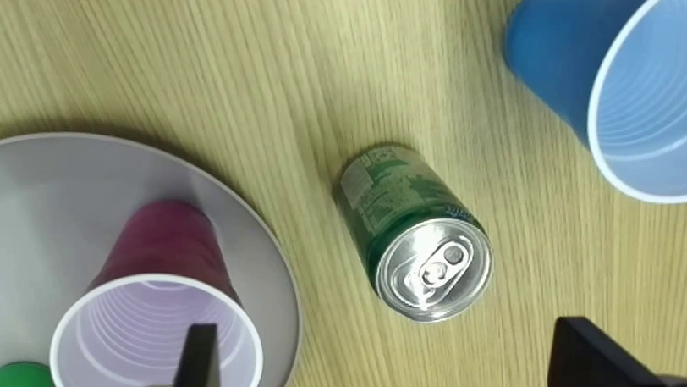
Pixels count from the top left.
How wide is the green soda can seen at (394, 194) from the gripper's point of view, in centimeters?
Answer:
approx. 5.6cm
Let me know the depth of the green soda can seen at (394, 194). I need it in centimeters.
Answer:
approx. 29.6cm
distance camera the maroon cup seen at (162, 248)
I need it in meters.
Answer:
approx. 0.289m
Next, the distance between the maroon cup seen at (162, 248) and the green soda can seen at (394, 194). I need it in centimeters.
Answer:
approx. 11.3cm
